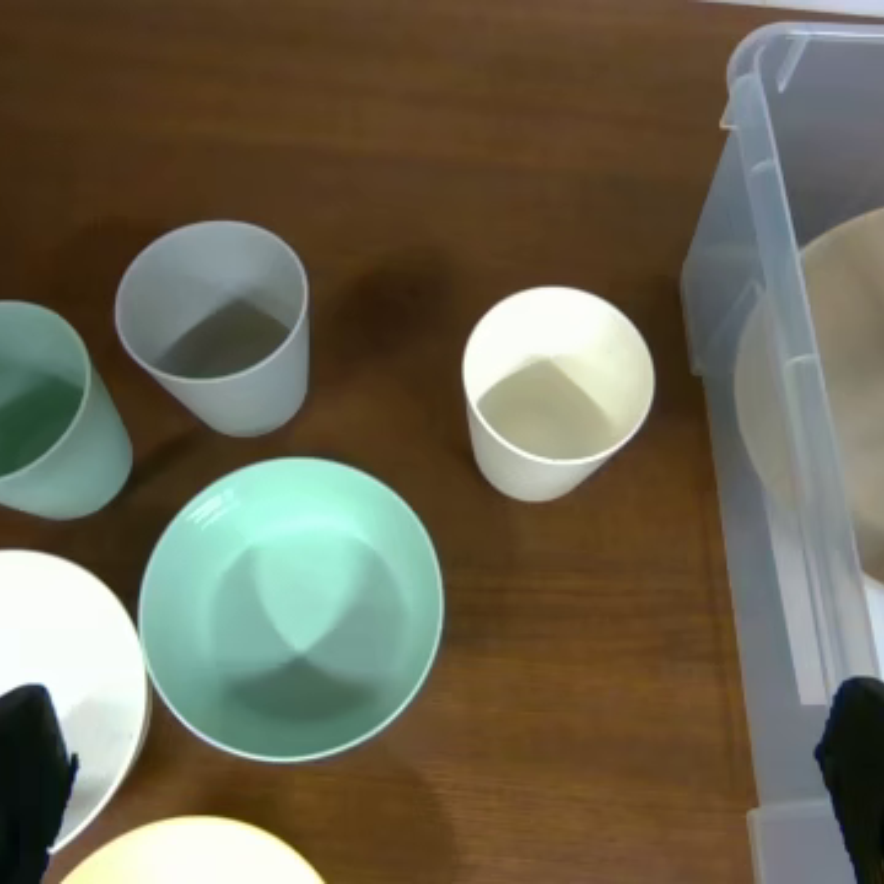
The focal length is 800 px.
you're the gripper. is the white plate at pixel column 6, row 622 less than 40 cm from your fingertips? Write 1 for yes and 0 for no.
1
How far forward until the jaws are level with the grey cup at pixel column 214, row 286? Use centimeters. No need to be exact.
29
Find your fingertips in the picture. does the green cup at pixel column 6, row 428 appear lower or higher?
higher
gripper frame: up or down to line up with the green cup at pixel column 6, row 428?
down
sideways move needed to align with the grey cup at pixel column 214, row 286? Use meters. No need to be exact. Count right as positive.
-0.11
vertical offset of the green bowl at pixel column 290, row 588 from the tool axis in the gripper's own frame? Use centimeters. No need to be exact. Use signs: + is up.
-15
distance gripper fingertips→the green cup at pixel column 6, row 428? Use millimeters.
342
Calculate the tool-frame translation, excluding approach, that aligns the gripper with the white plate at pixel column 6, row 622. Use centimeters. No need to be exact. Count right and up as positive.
(-19, -14)
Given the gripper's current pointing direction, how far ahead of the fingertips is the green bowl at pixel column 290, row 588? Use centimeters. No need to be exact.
23
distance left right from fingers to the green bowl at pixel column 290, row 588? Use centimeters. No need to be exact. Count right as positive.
-7
